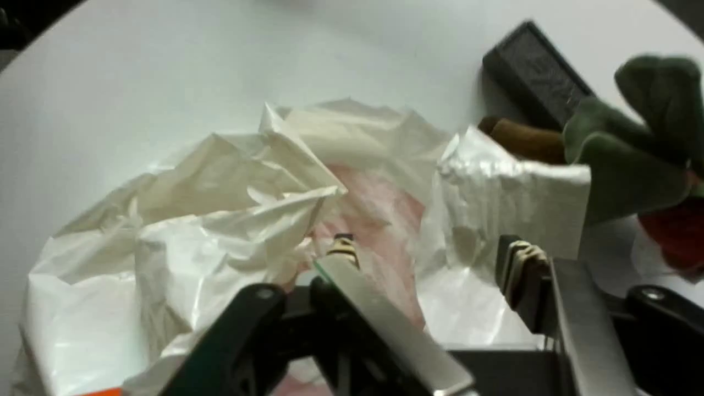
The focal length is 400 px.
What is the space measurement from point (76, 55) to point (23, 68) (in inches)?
1.64

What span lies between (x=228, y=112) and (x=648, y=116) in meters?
0.315

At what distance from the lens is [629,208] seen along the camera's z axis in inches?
11.21

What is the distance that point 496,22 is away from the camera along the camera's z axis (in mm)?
393

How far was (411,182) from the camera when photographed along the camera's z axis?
356 mm

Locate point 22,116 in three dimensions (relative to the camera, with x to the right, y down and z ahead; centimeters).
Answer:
(-27.2, -6.9, 33.2)

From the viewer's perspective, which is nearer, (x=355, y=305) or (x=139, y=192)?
(x=355, y=305)

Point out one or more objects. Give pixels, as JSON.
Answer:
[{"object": "crumpled bag", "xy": [203, 236]}]

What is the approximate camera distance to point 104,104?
0.341m

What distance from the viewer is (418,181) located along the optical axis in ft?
1.167

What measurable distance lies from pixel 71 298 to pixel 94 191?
99 millimetres

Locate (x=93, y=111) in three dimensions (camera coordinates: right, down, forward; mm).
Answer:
(-218, -74, 340)

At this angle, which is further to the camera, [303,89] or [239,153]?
[303,89]

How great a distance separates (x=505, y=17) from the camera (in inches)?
15.52

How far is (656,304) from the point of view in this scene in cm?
11.2

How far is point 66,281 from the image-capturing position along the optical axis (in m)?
0.280

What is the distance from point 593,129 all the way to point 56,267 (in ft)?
1.251

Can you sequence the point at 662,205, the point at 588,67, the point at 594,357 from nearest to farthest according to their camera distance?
the point at 594,357, the point at 662,205, the point at 588,67
